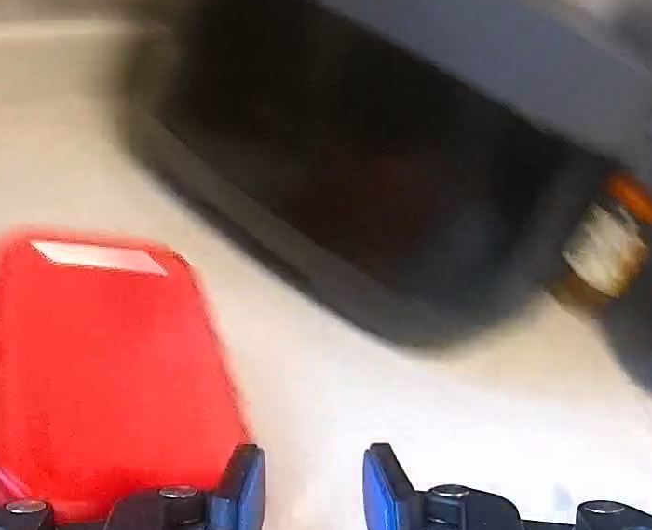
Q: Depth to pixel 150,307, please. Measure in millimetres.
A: around 269 millimetres
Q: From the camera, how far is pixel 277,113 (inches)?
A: around 15.4 inches
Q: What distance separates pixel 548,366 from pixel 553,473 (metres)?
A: around 0.112 metres
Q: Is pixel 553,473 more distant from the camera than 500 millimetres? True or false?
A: false
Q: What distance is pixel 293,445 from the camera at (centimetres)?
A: around 32.9 centimetres
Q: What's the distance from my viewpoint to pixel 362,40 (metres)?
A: around 0.350 metres
